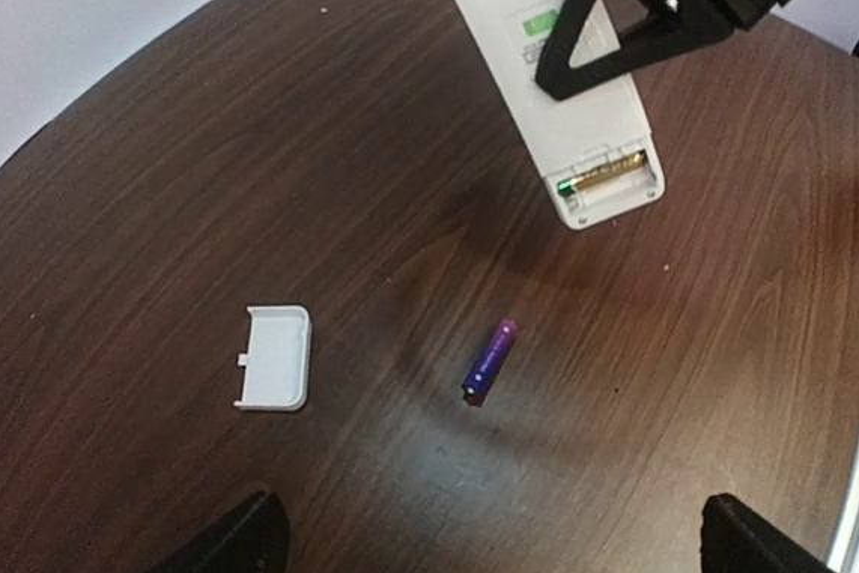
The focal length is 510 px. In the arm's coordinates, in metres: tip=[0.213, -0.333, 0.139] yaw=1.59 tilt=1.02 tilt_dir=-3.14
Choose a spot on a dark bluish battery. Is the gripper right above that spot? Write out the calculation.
Dark bluish battery: at (480, 378)
Going straight down, the gripper lands at: (487, 549)
Gap right in the picture ≈ -0.003 m
Gap up in the picture ≈ 0.081 m
Picture right, in the arm's axes = (cos(yaw), sin(yaw)) = (cos(1.59), sin(1.59)) = (-0.019, 1.000)
Picture up, in the arm's axes = (-sin(yaw), cos(yaw)) = (-1.000, -0.019)
Move = gap right × picture right + gap up × picture up = -0.003 × (-0.019, 1.000) + 0.081 × (-1.000, -0.019) = (-0.081, -0.005) m
Target = tip + move = (0.213, -0.333) + (-0.081, -0.005) = (0.132, -0.338) m
Distance to move = √((-0.081)² + (-0.005)²) = 0.081 m
Lined up (within 0.02 m)? 0.081 ≥ 0.02, so no
